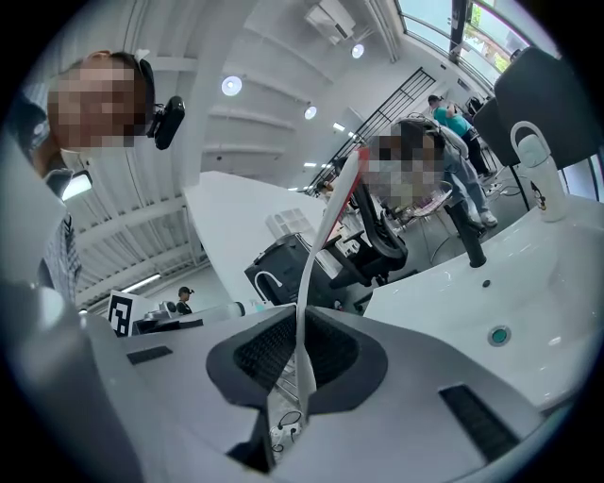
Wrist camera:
Query: Checking: how far is point (x=228, y=124) from my camera right now? No need to be exact.
Result: 3.5 metres
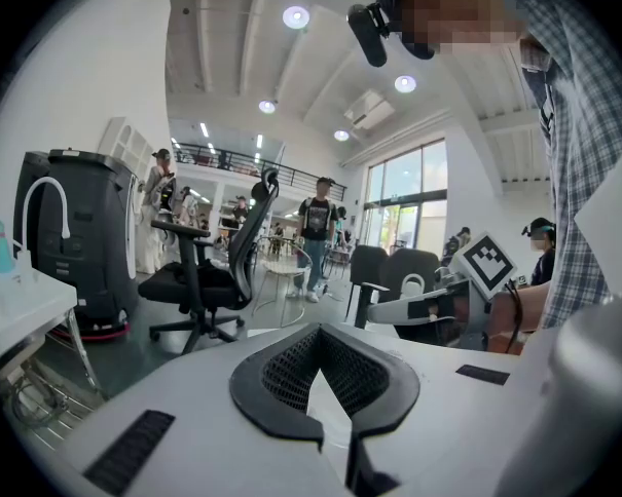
Query: Checking: how far is point (x=363, y=191) from my camera right now? No need to be exact.
Result: 5.0 metres
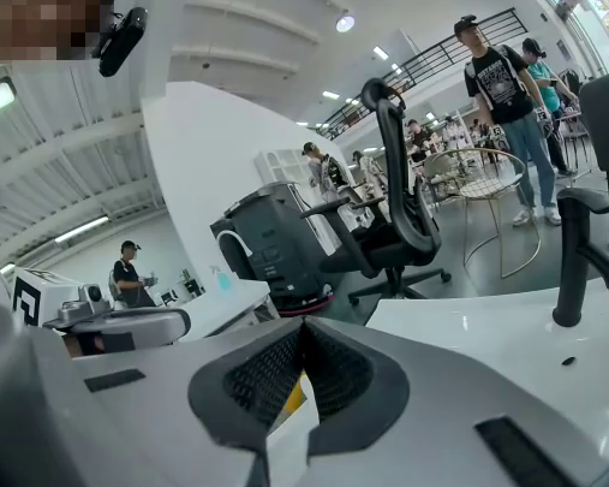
Query: Checking: how far is point (x=201, y=93) from my camera right now? No need to be exact.
Result: 2.0 metres
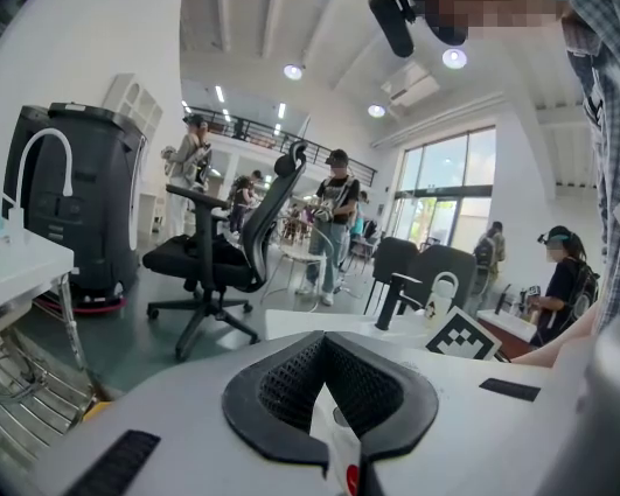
Query: Checking: how far is point (x=479, y=217) from my camera right now? No need to be exact.
Result: 2.9 metres
